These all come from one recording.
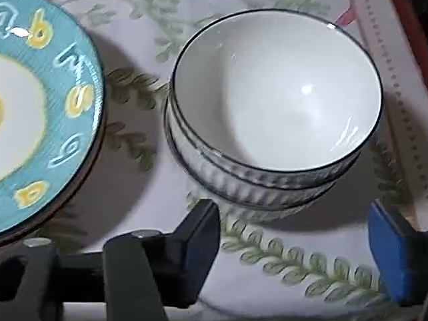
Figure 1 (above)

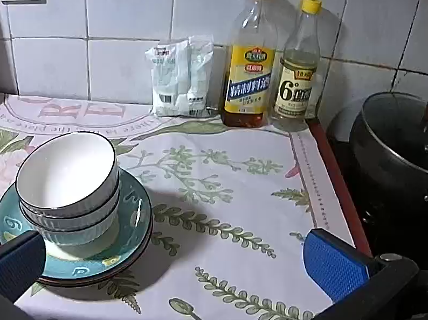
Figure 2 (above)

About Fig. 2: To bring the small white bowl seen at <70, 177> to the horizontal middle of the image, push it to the right.
